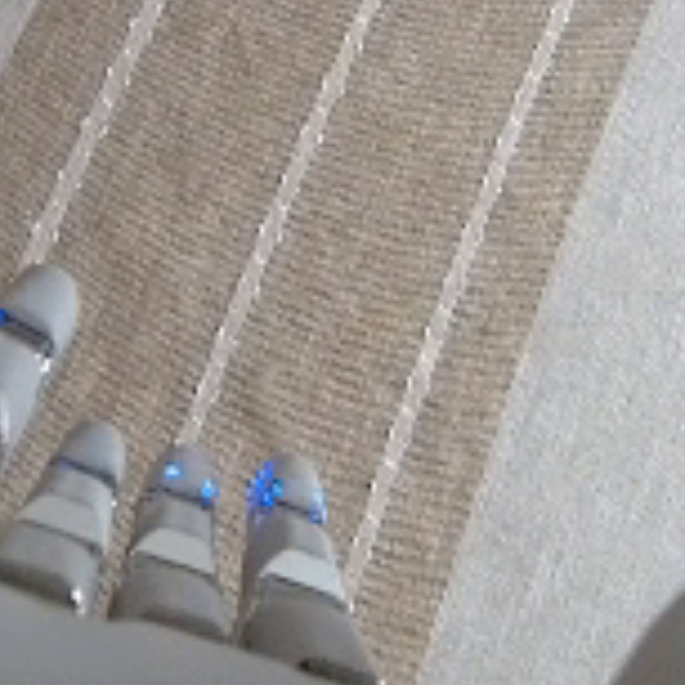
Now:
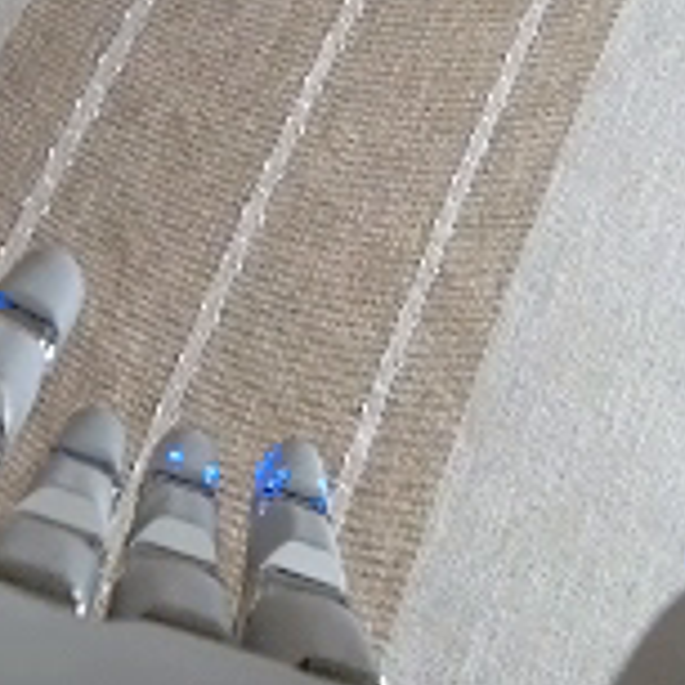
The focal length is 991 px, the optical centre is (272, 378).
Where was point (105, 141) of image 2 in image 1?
[161, 59]
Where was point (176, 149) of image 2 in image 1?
[233, 67]
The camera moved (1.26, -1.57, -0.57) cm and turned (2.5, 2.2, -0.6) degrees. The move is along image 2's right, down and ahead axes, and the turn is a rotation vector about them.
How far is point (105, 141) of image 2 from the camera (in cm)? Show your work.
Match in image 1: (161, 59)
Lens distortion: small, but non-square pixels can throw off triangulation
Depth by eye ≈ 54.4 cm
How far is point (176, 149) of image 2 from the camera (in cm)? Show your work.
Match in image 1: (233, 67)
Lens distortion: small, but non-square pixels can throw off triangulation
Depth by eye ≈ 55.5 cm
